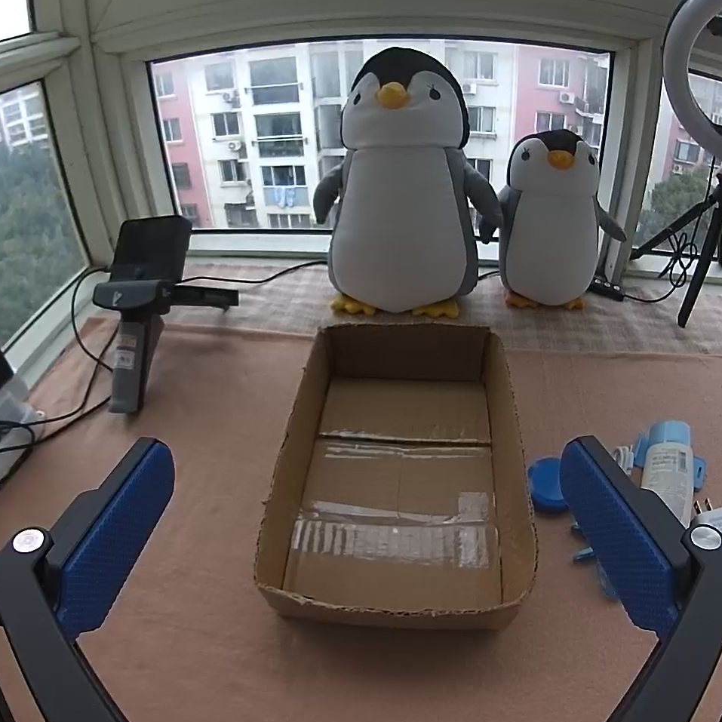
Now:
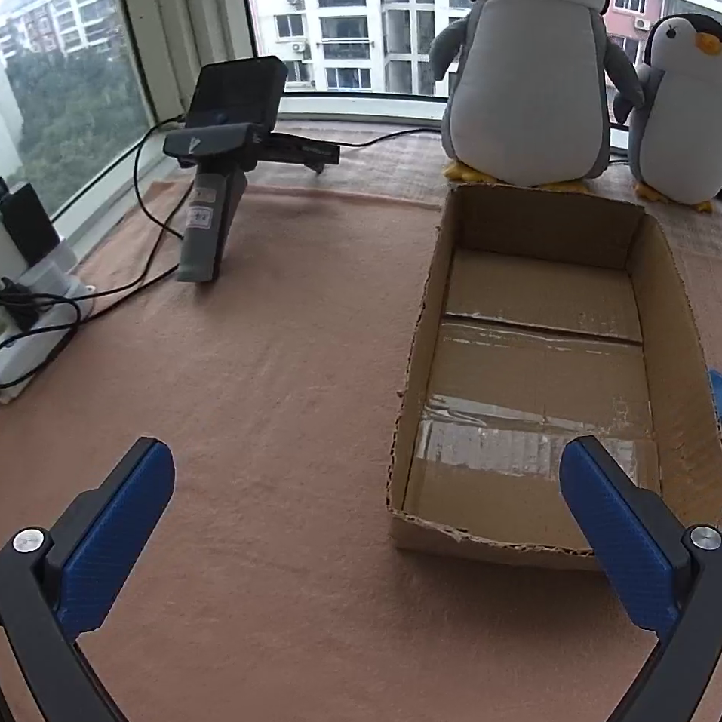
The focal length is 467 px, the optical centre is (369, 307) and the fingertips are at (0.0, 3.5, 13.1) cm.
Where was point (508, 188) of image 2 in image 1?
[369, 325]
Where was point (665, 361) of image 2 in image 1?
[503, 460]
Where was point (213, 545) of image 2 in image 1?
[145, 617]
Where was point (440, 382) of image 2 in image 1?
[313, 490]
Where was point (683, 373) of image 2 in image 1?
[511, 470]
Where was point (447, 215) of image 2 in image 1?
[314, 353]
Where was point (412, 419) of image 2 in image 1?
[284, 520]
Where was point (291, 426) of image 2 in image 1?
[199, 528]
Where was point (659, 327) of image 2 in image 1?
[499, 431]
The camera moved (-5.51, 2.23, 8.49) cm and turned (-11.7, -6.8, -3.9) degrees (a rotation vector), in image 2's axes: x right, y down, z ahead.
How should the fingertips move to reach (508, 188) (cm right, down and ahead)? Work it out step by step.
Same point in image 1: (369, 325)
Lens distortion: too large to triangulate
Depth ≈ 33.9 cm
Right of the camera ≈ 10.7 cm
Down from the camera ≈ -9.1 cm
Offset = (right, down, depth) − fingertips = (10.7, -9.1, 33.9) − (0.0, 3.5, 13.1) = (10.7, -12.6, 20.8) cm
Is that point where the fingertips would close? no
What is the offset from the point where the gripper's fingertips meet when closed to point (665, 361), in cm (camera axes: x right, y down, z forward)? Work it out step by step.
Same point in image 1: (503, 460)
Lens distortion: too large to triangulate
Depth ≈ 26.0 cm
Right of the camera ≈ 19.5 cm
Down from the camera ≈ 3.6 cm
Offset = (right, down, depth) − fingertips = (19.5, 3.6, 26.0) − (0.0, 3.5, 13.1) = (19.5, 0.1, 12.9) cm
Is that point where the fingertips would close? no
